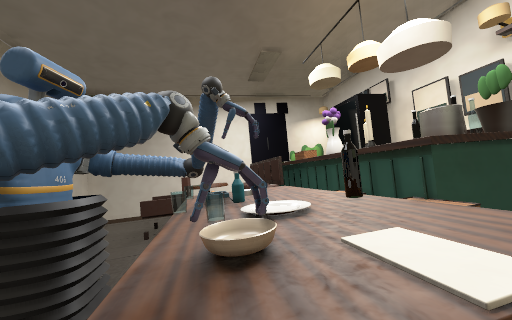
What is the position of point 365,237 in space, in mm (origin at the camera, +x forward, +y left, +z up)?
(397, -207, -147)

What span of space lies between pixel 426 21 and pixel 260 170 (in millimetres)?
2836

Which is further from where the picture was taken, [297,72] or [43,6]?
[297,72]

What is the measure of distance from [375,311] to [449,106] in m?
2.14

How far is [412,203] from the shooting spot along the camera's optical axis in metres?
0.69

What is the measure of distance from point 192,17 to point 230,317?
3606mm

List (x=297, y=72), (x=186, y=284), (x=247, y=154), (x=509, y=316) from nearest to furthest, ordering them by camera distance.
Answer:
(x=509, y=316), (x=186, y=284), (x=297, y=72), (x=247, y=154)

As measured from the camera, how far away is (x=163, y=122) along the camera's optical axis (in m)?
0.39

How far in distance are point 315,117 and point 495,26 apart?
4.12 meters

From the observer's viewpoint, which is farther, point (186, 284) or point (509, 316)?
point (186, 284)

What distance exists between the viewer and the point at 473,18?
3.01 m

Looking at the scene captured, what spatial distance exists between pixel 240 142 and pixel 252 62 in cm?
231.3

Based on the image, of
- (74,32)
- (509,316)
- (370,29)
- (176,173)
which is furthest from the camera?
(370,29)

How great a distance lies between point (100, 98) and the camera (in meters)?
0.30

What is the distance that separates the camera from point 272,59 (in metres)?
4.18

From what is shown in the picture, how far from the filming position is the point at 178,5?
8.970 feet

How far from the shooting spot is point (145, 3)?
8.720 feet

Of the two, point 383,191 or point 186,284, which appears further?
point 383,191

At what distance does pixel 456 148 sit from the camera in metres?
1.34

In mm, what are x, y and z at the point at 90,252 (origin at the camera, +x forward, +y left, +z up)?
(713, 562, -314)

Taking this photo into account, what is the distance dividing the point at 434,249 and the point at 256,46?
4.10 m

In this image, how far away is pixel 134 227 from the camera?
441.2 cm

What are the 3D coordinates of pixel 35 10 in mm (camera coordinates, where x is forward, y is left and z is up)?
(2615, 2749, 1864)
